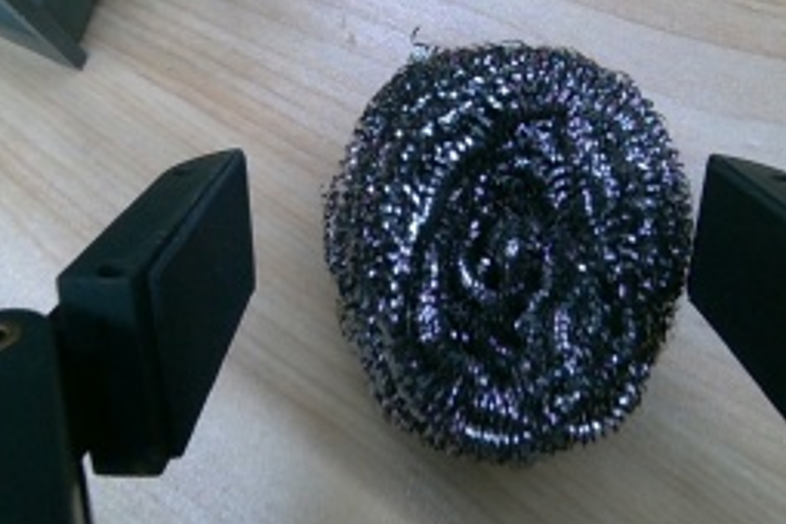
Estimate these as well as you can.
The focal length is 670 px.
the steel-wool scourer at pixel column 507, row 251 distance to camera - 10.2 cm.
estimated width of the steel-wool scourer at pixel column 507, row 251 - 4.8 cm.
